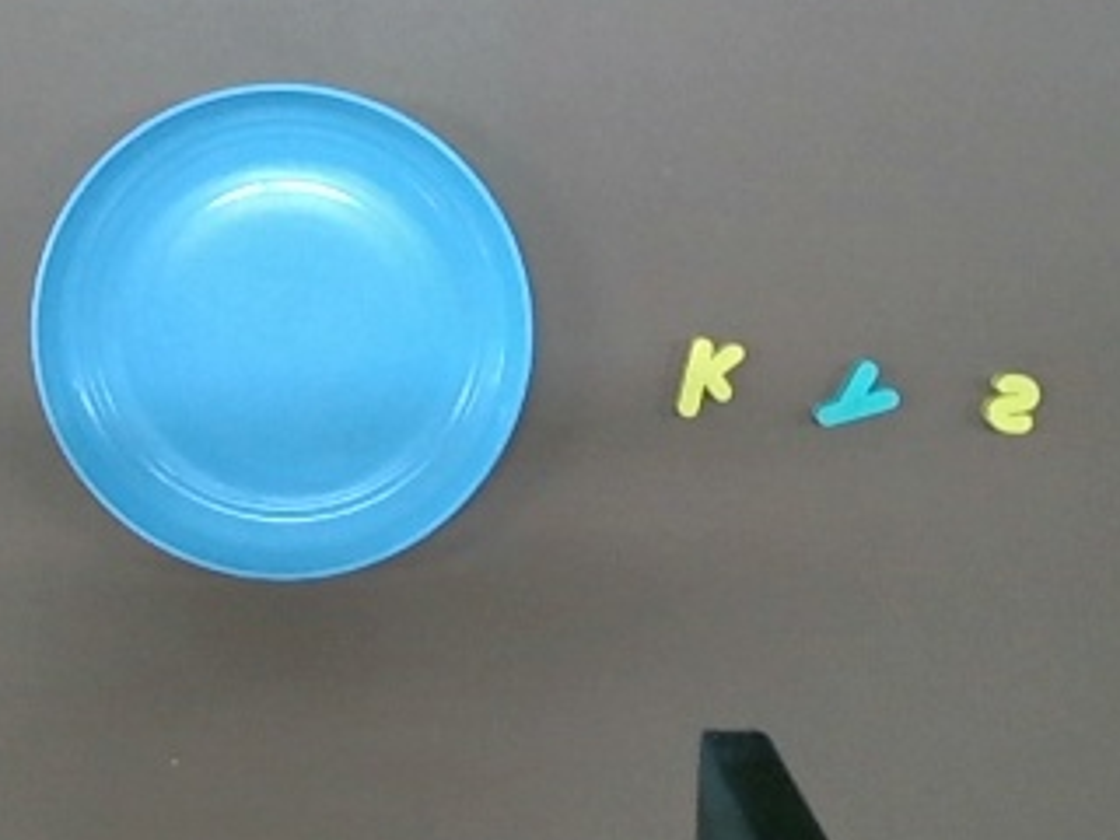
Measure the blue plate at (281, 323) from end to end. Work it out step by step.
True size ≈ 19.6 cm
Edges: (33, 332), (530, 332)
Size in pixels = 530 - 33 = 497 px
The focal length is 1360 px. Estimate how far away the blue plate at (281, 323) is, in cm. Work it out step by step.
Distance from the camera = focal length * true size / size in pixels = 1360 * 19.6 / 497 = 53.6 cm
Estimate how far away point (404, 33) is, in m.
0.549
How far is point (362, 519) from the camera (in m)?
0.549
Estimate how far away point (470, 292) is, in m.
0.547
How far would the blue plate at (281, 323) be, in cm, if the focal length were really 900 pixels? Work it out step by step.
Distance from the camera = focal length * true size / size in pixels = 900 * 19.6 / 497 = 35.5 cm
